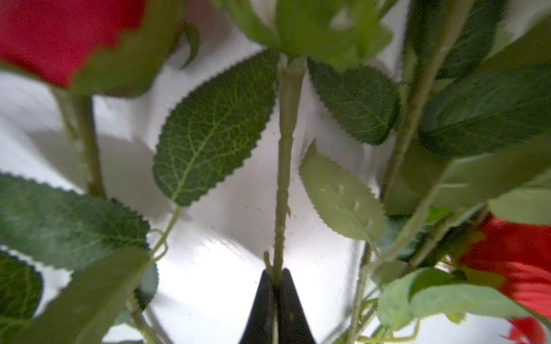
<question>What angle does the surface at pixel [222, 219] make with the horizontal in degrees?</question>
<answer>0 deg.</answer>
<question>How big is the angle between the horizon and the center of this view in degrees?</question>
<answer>63 deg.</answer>
